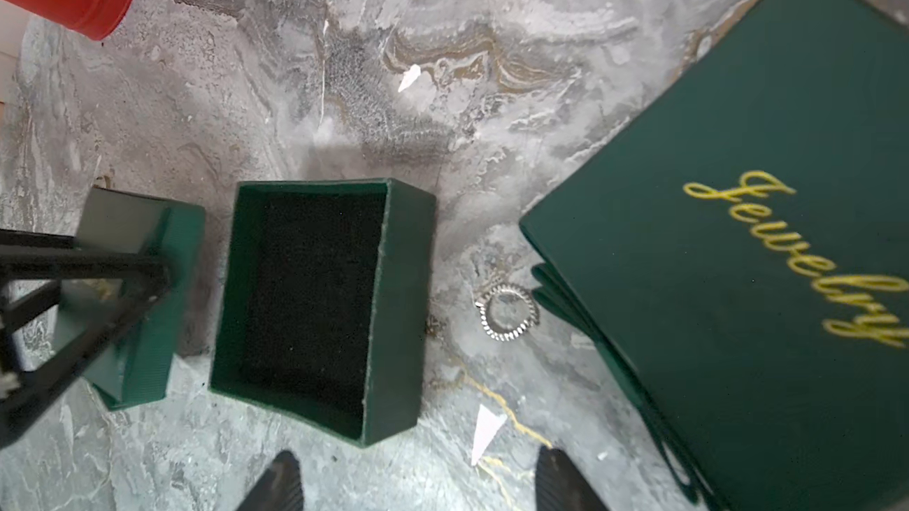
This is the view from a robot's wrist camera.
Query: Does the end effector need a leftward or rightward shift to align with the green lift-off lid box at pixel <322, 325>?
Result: left
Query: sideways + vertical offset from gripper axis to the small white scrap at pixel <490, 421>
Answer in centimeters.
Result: right 2.2; down 4.4
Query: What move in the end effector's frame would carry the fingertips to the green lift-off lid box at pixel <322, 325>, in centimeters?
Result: left 4.2; down 3.5; forward 8.7
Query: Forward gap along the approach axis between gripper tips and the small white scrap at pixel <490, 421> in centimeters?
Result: 5.1
